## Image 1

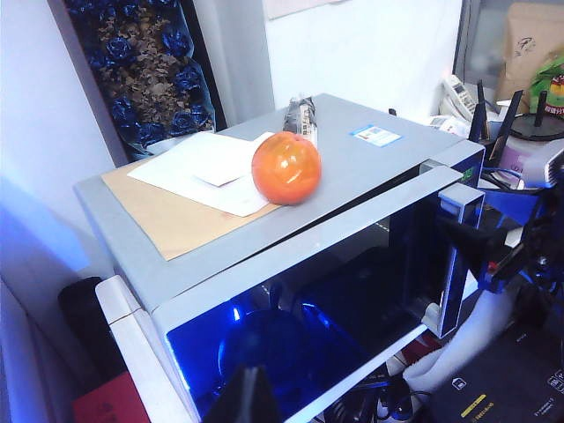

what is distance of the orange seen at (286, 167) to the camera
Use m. 0.405
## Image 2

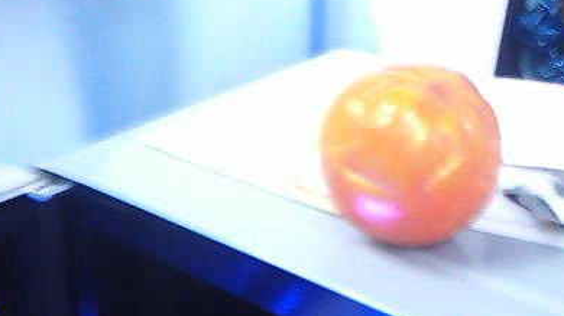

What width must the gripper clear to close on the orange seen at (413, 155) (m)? 0.073
